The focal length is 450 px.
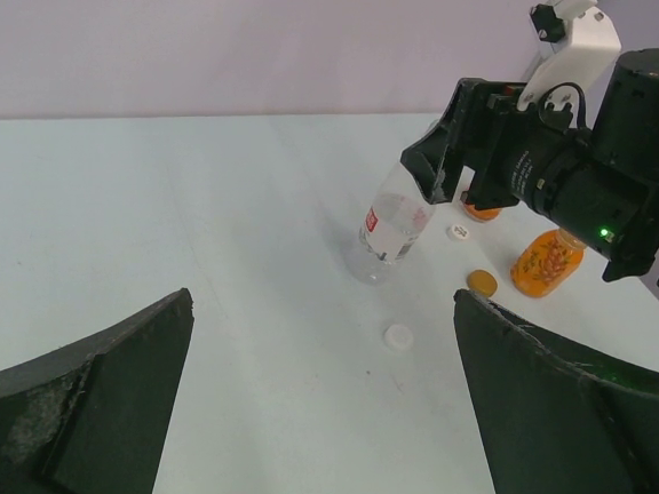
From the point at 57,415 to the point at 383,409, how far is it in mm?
420

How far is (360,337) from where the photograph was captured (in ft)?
1.659

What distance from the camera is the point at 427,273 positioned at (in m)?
0.597

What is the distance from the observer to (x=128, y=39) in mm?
567

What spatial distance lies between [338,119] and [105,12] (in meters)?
0.380

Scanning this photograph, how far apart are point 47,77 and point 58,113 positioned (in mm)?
55

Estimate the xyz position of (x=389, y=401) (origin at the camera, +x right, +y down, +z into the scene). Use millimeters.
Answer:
(63, 162, 466)

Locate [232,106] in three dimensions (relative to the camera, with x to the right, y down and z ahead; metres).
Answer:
(-0.152, -0.221, 0.703)

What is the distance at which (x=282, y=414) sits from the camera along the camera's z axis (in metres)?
0.427

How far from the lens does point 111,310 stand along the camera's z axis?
448 mm

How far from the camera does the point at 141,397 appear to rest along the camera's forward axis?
4.29 inches

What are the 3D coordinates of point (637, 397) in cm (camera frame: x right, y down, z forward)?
(4.4, 2.1, 6.3)

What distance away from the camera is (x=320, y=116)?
77.1 centimetres

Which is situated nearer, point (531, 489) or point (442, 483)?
point (531, 489)

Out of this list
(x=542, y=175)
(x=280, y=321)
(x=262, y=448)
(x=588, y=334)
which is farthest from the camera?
(x=588, y=334)

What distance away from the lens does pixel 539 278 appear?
0.595 meters

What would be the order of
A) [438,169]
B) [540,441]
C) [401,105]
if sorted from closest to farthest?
[540,441] < [438,169] < [401,105]

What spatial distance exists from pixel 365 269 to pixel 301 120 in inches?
12.82

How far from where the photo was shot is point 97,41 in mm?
554

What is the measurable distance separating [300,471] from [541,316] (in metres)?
0.389

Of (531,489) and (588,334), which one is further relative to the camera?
(588,334)

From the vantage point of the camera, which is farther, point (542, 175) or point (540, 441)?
point (542, 175)

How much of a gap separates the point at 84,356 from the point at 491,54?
90.2 cm
